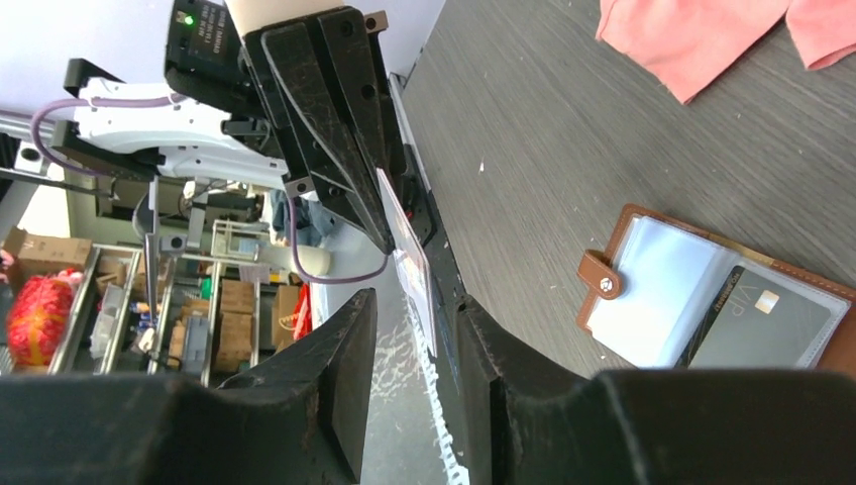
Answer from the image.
Does the grey credit card at pixel column 762, row 325 sit on the left-hand side of the gripper in this picture?
No.
How far laterally do the gripper fingers have to travel to be aligned with the wallet at pixel column 697, row 303?
172 millimeters to the right.
What's the approach distance from the fingertips to the grey credit card at pixel column 762, row 325?
33 millimeters.
How far past the fingertips, in the pointing direction, is the wallet at pixel column 697, row 303?
62 millimeters.
